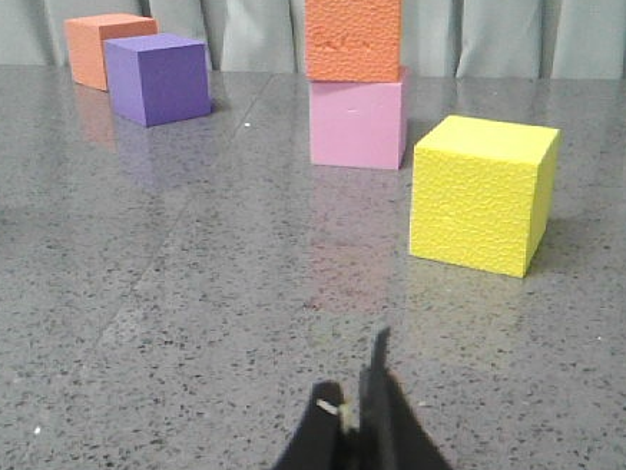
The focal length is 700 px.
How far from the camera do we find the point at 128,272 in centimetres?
34.9

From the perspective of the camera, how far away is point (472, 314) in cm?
31.2

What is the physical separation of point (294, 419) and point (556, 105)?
48.4cm

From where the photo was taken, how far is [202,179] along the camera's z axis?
0.466 m

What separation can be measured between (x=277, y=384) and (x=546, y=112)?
44.3cm

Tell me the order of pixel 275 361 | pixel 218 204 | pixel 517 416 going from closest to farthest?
1. pixel 517 416
2. pixel 275 361
3. pixel 218 204

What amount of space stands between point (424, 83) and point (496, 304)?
43.8cm

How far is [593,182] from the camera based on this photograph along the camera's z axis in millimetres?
458

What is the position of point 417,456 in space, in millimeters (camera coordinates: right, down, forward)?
(13, 27, 87)

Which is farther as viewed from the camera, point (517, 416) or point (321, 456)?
point (517, 416)

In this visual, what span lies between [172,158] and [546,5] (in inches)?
17.13

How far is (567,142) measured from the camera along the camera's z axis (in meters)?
0.539

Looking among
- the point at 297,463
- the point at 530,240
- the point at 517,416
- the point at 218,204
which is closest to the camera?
the point at 297,463

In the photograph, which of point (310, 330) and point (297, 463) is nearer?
point (297, 463)

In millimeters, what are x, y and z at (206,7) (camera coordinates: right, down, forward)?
(-111, -238, 751)

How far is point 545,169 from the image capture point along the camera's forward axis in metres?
0.336

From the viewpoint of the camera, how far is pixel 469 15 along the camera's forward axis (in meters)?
0.717

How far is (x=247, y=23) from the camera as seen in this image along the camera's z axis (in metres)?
0.743

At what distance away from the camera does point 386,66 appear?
1.488 ft

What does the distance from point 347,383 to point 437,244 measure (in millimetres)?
113

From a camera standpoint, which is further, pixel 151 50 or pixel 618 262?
pixel 151 50

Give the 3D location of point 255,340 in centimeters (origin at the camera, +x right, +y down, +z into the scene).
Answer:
(-2.4, 4.4, 29.5)

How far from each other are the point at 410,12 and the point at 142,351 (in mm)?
550
